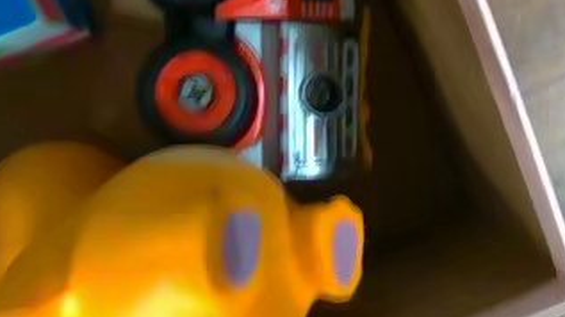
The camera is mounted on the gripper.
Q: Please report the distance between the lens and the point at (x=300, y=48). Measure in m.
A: That's 0.188m.
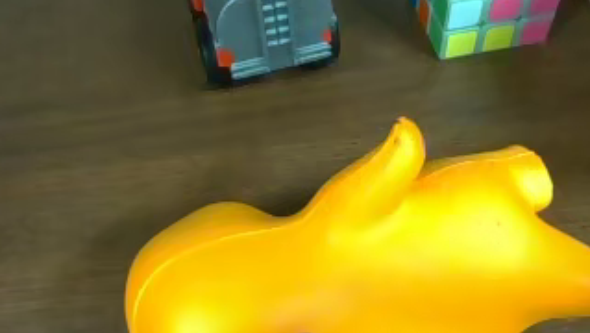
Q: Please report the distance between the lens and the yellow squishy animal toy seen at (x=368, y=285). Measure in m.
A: That's 0.162m.
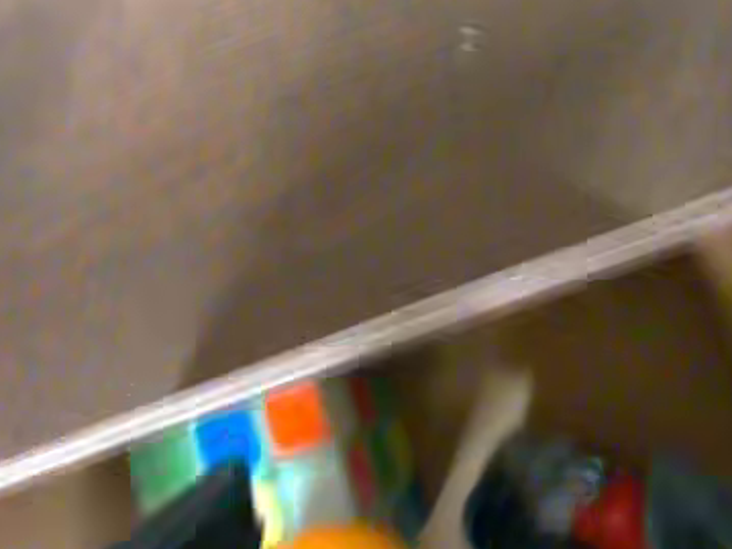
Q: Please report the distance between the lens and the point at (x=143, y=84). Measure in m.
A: That's 0.258m.
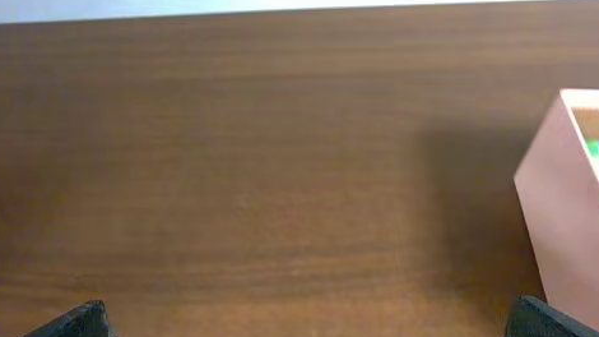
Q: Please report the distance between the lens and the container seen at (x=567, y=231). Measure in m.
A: That's 0.276m.
